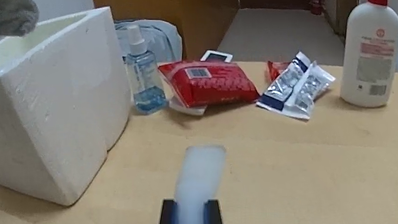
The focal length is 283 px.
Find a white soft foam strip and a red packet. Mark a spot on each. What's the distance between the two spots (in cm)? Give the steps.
White soft foam strip: pixel (196, 191), depth ≈ 11.9 cm
Red packet: pixel (212, 87), depth ≈ 35.4 cm
Offset across the image ≈ 8.8 cm
Depth offset = 35.4 - 11.9 = 23.5 cm
Straight-line distance = sqrt(offset across the image^2 + depth offset^2) = sqrt(8.8^2 + 23.5^2) = 25.1 cm
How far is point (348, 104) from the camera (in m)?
0.359
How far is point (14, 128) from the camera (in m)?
0.217
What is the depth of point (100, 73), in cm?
30.7
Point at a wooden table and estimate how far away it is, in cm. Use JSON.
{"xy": [327, 191], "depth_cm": 25.0}
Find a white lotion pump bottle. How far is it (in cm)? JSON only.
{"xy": [371, 52], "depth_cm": 29.6}
